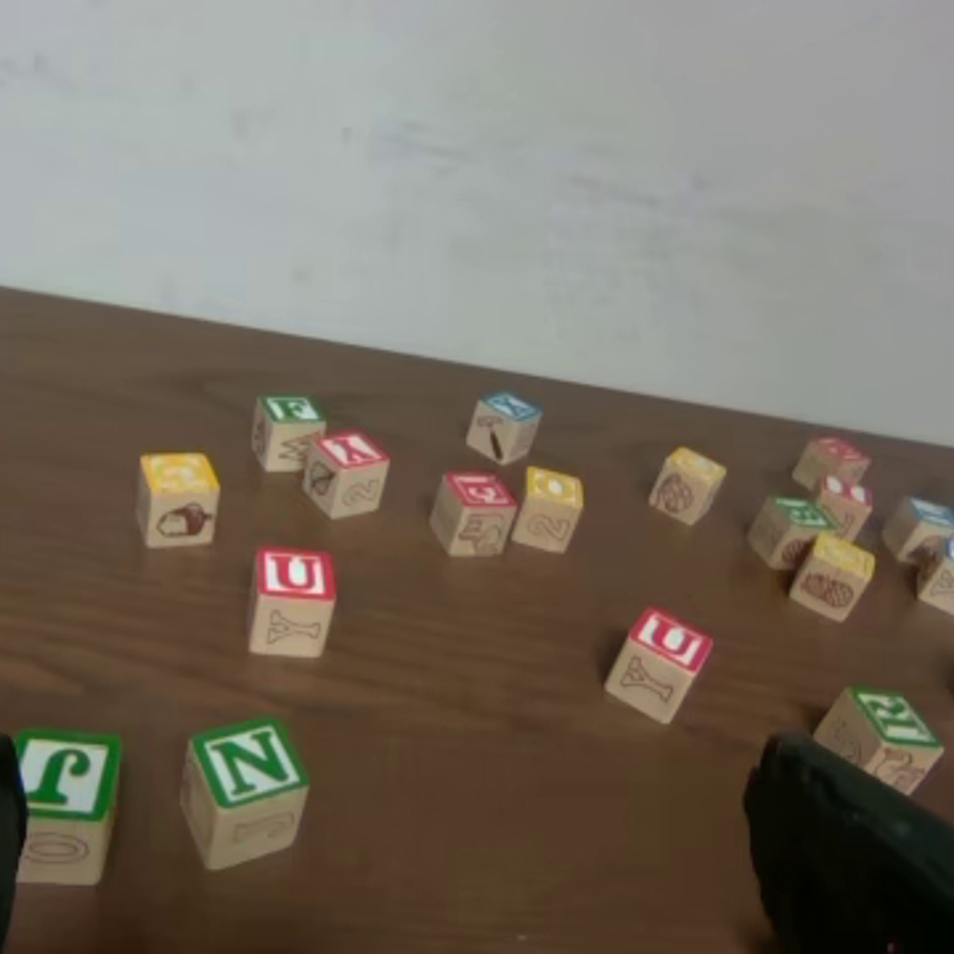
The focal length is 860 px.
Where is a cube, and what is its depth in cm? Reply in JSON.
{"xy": [666, 650], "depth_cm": 35.1}
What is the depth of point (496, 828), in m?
0.297
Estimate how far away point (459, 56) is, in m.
0.530
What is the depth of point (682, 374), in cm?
65.8
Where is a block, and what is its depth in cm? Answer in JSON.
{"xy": [247, 780], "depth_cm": 25.5}
